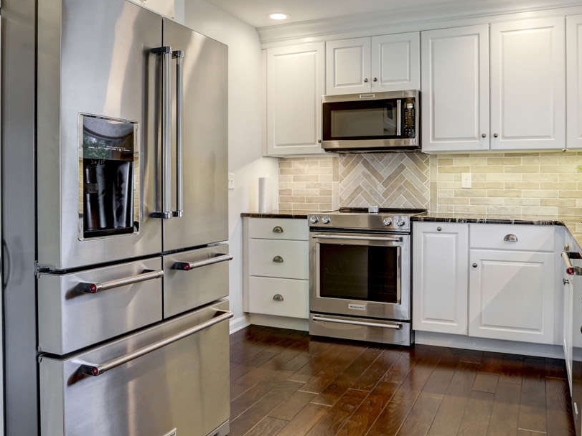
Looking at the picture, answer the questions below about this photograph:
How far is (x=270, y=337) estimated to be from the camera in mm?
3947

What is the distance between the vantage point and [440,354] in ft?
11.4

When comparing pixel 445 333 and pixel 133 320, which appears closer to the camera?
pixel 133 320

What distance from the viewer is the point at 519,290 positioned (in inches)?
132

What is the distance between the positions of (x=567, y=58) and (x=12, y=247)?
11.1 feet

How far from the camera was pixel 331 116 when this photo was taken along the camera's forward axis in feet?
13.3

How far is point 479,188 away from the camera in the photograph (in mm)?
3982

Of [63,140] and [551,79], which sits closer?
[63,140]

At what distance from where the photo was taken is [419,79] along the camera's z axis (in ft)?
12.5

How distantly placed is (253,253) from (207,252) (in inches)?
75.1

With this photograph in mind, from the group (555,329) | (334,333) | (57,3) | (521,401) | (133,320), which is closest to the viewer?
(57,3)

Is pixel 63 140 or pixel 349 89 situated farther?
pixel 349 89

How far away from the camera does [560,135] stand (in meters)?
3.46

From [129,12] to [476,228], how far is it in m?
2.50

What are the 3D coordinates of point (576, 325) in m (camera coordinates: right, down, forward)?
(1.17, 0.44, 2.14)

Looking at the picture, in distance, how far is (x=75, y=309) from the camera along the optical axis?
167cm

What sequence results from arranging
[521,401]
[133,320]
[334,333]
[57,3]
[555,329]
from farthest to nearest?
1. [334,333]
2. [555,329]
3. [521,401]
4. [133,320]
5. [57,3]

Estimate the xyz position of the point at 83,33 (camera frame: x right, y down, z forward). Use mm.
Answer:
(-625, -563, 1643)

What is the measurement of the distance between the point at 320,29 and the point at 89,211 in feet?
9.77

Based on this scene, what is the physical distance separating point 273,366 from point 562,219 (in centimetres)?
212

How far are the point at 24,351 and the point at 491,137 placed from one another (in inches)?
122

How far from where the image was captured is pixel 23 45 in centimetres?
163

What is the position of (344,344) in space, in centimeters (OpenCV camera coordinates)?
(38, 88, 377)
